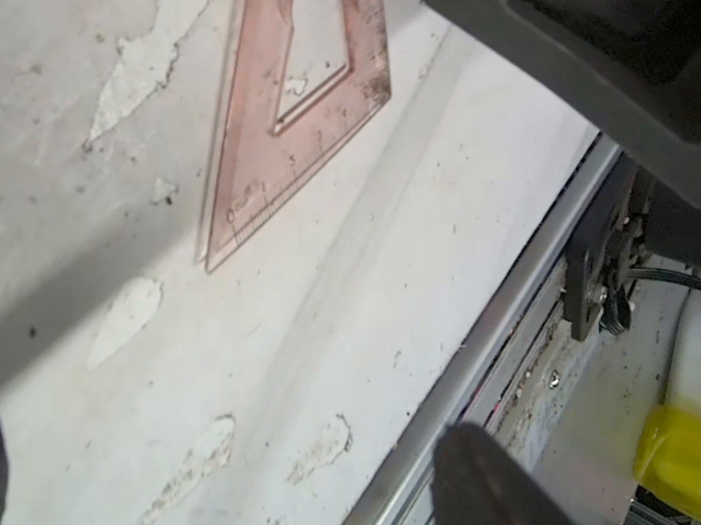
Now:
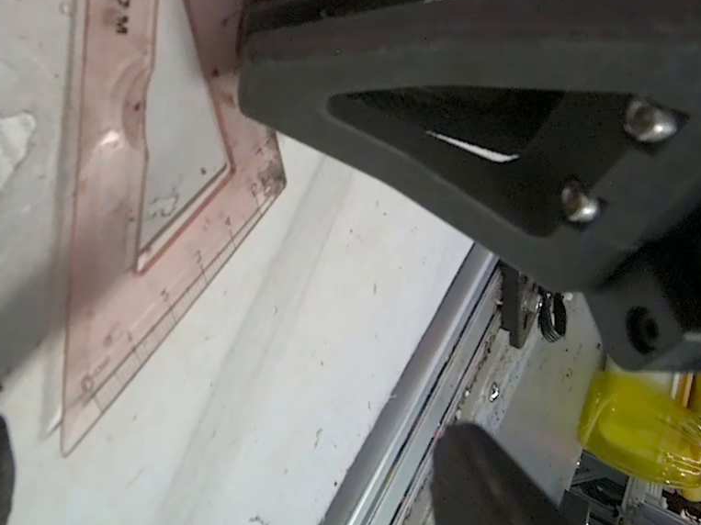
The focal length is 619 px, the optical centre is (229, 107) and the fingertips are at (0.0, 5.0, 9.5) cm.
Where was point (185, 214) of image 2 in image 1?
[312, 97]
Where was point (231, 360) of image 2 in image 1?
[334, 250]
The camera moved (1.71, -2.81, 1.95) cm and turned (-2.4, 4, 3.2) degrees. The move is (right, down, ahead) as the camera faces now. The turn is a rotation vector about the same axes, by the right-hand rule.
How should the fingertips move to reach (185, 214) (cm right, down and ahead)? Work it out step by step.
In image 1: (312, 97)
Lens distortion: small
With the camera's turn undone = (312, 97) rotated by (2.4, -4, -3.2) degrees = (267, 68)
Disparity in y = 68 - 214 = -146 px
Pixels from centre = 68 - 107 = -39 px
Depth = (focal length * move down - pixels from centre * move ahead) / disparity = (619 * (-2.81) - (-39) * 1.95) / (-146) = (-1739.39 - (-76.05)) / (-146) = -1663.34 / (-146) = 11.4 cm
Right of the camera ≈ -0.8 cm
Down from the camera ≈ 1.8 cm
From the fingertips = (right, down, depth) - fingertips = (-0.8, 1.8, 11.4) - (0.0, 5.0, 9.5) = (-0.8, -3.2, 1.9) cm
Between the fingers? no
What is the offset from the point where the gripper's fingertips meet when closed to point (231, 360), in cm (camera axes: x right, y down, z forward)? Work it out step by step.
In image 1: (334, 250)
Lens distortion: small
With the camera's turn undone = (334, 250) rotated by (2.4, -4, -3.2) degrees = (296, 217)
Disparity in y = 217 - 360 = -143 px
Pixels from centre = 217 - 107 = 110 px
Depth = (focal length * move down - pixels from centre * move ahead) / disparity = (619 * (-2.81) - 110 * 1.95) / (-143) = (-1739.39 - 214.5) / (-143) = -1953.89 / (-143) = 13.7 cm
Right of the camera ≈ 0.0 cm
Down from the camera ≈ 5.2 cm
From the fingertips = (right, down, depth) - fingertips = (0.0, 5.2, 13.7) - (0.0, 5.0, 9.5) = (0.0, 0.2, 4.2) cm
Between the fingers? no
